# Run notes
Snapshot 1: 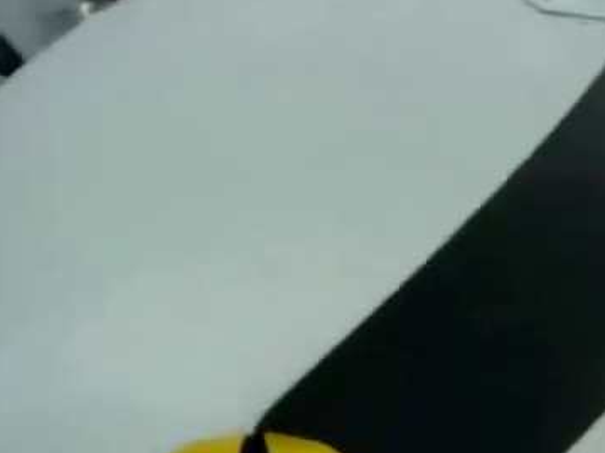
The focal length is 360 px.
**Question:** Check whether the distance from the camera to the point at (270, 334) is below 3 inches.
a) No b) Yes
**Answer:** a

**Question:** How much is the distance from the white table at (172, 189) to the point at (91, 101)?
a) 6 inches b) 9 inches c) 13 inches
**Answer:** b

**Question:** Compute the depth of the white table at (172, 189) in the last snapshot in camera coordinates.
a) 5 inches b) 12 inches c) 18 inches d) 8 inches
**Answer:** d

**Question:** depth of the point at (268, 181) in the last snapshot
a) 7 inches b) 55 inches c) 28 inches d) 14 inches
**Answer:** a

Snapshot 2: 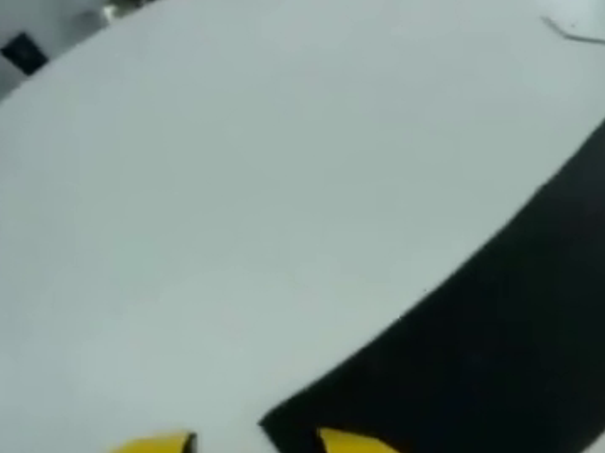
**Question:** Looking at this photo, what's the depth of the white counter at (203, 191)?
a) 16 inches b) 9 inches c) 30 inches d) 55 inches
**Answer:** b

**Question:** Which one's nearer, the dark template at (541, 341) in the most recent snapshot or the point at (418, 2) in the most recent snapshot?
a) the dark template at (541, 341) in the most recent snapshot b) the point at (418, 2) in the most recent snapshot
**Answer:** a

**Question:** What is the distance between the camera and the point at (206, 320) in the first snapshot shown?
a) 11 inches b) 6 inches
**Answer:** b

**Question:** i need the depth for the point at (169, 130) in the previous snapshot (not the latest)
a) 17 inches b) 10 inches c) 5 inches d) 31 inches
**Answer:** b

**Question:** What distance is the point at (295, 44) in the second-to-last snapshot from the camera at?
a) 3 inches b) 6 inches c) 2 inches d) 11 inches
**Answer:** d

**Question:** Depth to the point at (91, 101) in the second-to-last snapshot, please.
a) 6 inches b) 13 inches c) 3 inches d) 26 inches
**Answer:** b

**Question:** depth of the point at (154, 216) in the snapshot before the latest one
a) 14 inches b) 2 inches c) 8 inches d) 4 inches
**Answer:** c

